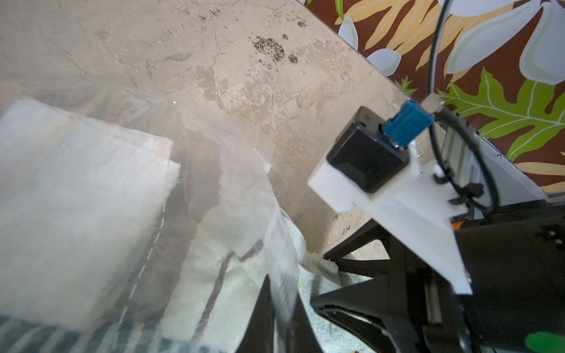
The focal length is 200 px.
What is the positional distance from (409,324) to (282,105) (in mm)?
284

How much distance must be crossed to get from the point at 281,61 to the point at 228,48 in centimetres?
9.1

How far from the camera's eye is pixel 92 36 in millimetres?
260

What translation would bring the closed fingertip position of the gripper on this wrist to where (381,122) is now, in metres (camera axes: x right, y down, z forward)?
(0.053, -0.076, 0.008)

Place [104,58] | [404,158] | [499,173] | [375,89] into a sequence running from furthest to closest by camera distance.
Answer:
[499,173] > [375,89] > [104,58] > [404,158]

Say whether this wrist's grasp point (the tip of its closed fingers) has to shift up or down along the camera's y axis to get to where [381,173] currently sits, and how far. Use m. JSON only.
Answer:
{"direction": "up", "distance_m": 0.050}

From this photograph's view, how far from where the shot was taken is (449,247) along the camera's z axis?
10.3 centimetres

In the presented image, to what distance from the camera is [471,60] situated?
387mm

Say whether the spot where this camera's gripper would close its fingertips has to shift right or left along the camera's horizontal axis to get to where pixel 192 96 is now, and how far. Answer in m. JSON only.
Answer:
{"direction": "left", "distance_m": 0.122}

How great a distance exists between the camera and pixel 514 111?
1.323 feet

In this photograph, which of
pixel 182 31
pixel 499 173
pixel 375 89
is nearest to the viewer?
pixel 182 31

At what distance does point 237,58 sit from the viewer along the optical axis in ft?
1.050

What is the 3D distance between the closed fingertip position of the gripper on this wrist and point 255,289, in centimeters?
12.5

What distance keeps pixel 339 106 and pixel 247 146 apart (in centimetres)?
19.0

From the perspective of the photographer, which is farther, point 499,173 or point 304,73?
point 499,173

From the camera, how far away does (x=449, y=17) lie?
1.198 ft

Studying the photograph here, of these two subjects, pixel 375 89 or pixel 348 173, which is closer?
pixel 348 173

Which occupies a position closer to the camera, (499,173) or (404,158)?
(404,158)

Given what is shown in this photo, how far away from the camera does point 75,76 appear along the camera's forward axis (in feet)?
0.777

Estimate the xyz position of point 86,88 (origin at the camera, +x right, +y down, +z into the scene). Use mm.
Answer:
(-232, -95, 236)

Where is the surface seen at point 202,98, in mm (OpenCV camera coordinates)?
(-110, -99, 278)

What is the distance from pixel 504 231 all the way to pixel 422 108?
0.083 metres

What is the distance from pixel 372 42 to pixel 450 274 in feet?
1.680

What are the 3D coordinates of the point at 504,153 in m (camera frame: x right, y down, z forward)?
(0.524, -0.043, 0.462)

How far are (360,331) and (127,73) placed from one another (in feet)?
1.199

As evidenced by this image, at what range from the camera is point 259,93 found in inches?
12.20

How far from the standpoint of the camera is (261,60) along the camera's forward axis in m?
0.334
